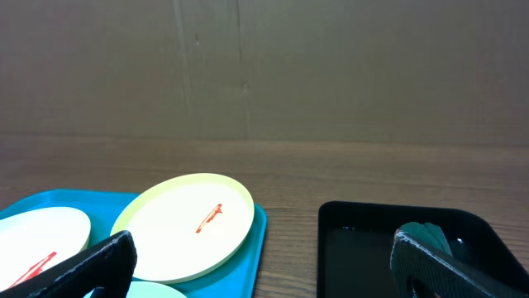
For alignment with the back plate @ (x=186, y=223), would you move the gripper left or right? Left
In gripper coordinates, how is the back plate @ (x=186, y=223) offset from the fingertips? 10.6 centimetres left, then 17.8 centimetres down, then 22.1 centimetres forward
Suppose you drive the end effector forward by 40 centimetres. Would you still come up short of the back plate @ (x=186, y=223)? Nope
